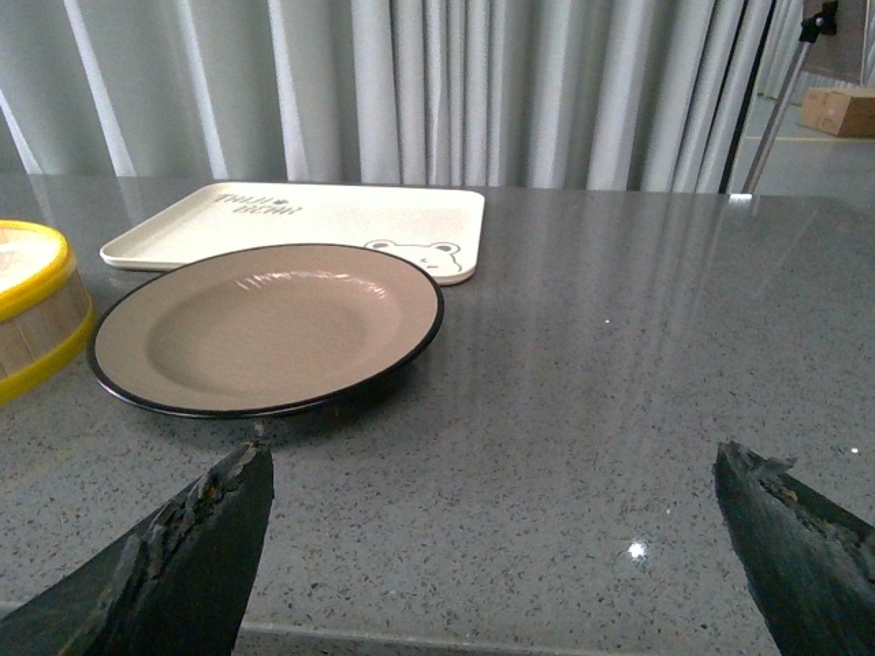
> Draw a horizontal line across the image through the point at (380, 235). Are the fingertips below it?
Yes
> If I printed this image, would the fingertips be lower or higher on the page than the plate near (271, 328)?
Lower
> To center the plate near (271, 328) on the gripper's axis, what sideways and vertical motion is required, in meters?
Left 0.130 m; down 0.125 m
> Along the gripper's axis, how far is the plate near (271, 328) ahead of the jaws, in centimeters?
26.9 cm
